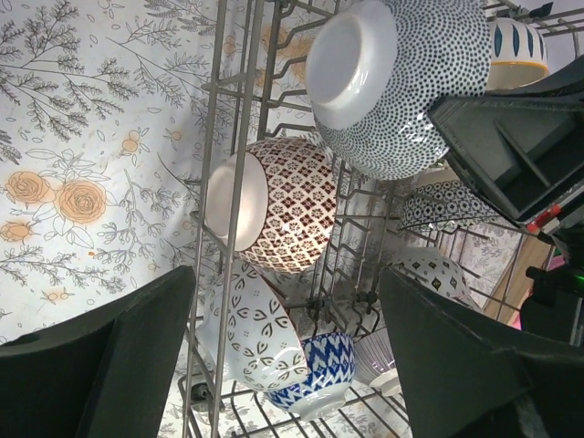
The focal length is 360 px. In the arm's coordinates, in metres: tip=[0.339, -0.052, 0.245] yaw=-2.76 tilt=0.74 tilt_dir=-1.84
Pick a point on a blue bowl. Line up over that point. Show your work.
Blue bowl: at (313, 399)
Going straight down, the gripper lands at: (166, 177)
Gap right in the image: about 0.091 m
Gap up in the image: about -0.203 m
Image right, in the arm's axes = (cos(yaw), sin(yaw)) = (cos(-2.76), sin(-2.76)) = (-0.928, -0.372)
Image up, in the arm's axes = (-sin(yaw), cos(yaw)) = (0.372, -0.928)
Move = gap right * image right + gap up * image up = 0.091 * (-0.928, -0.372) + (-0.203) * (0.372, -0.928) = (-0.160, 0.155) m
Target = tip + move = (0.339, -0.052) + (-0.160, 0.155) = (0.179, 0.103) m
Distance to move = sqrt((-0.160)^2 + 0.155^2) = 0.223 m
Lined up already (within 0.02 m)? 0.223 >= 0.02, so no
